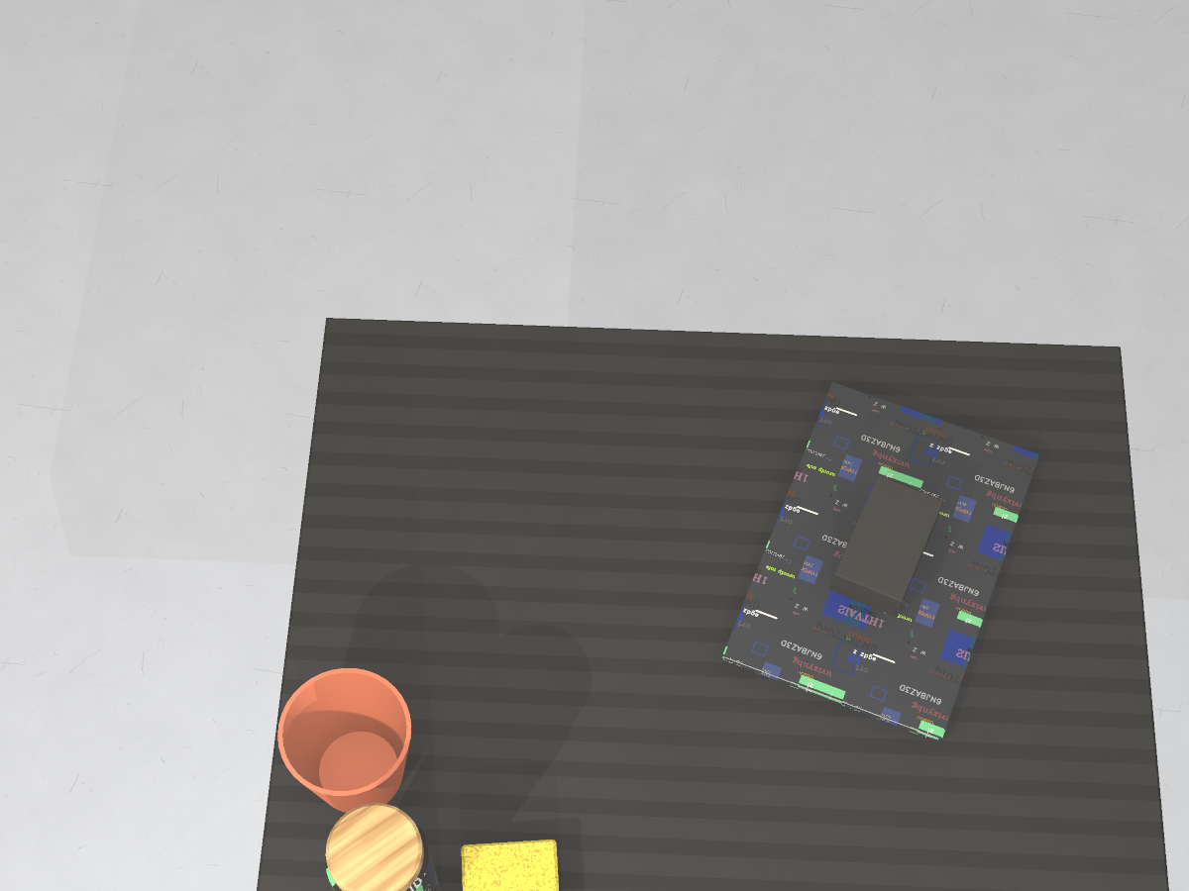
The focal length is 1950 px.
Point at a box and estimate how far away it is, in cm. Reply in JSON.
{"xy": [886, 545], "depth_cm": 133.0}
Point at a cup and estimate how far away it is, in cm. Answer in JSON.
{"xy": [346, 738], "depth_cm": 130.5}
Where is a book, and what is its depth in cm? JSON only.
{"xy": [943, 588], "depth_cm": 134.8}
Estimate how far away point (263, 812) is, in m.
1.985
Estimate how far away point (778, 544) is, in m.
1.363
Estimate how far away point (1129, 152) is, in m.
2.348
